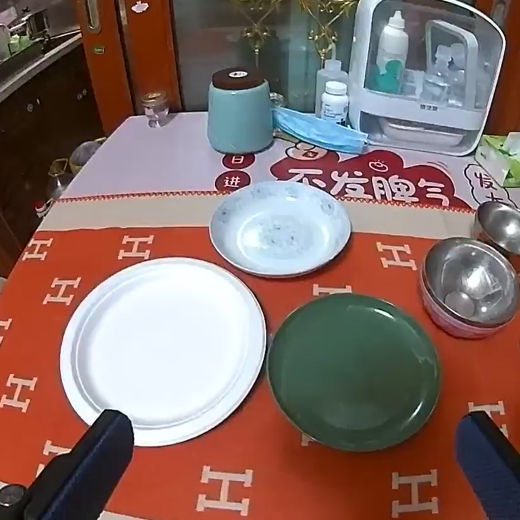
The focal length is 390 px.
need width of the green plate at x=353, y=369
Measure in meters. About 0.176 m.
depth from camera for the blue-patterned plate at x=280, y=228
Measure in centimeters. Around 50.2 cm.
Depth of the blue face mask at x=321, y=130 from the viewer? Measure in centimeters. It's 62.5 cm away.
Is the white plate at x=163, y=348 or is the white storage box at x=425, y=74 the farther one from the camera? The white storage box lies farther out.
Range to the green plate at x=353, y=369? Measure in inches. 15.1 in, roughly.
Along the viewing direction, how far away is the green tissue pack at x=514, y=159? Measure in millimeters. The depth is 577 mm.
